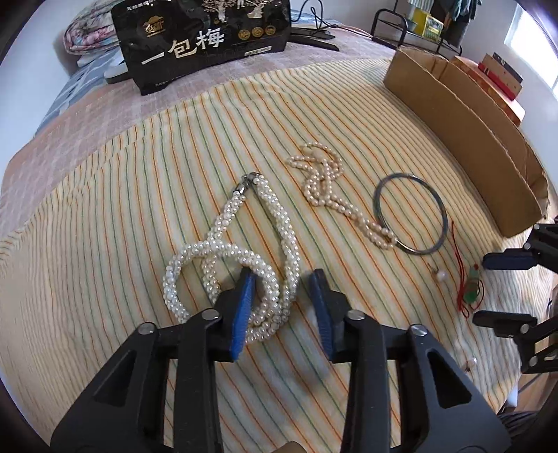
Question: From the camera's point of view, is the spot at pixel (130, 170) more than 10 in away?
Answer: No

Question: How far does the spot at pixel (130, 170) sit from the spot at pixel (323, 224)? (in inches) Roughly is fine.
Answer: Approximately 6 in.

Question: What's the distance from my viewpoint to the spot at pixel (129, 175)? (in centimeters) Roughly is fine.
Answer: Looks like 15 cm.

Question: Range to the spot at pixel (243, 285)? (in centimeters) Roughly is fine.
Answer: It's 10 cm away.

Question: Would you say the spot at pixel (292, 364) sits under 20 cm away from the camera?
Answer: Yes

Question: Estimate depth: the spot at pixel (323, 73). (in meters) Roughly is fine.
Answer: 0.22 m or so.

